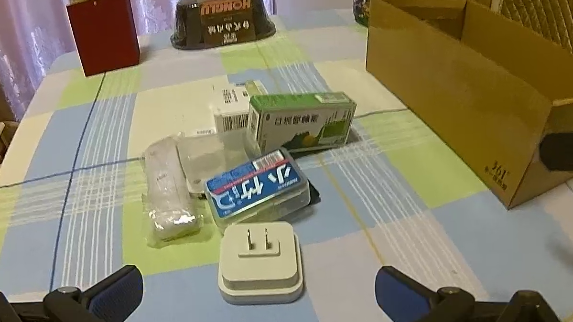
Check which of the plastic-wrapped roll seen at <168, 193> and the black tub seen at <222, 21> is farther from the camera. The black tub is the more distant one.
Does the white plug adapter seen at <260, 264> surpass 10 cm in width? No.
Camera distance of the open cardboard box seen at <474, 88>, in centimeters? About 31.9 cm from the camera.
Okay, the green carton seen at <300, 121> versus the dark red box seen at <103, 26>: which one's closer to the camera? The green carton is the nearer one.
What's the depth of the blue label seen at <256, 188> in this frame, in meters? Somewhere near 0.301 m.
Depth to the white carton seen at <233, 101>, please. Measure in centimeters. 41.2 cm.
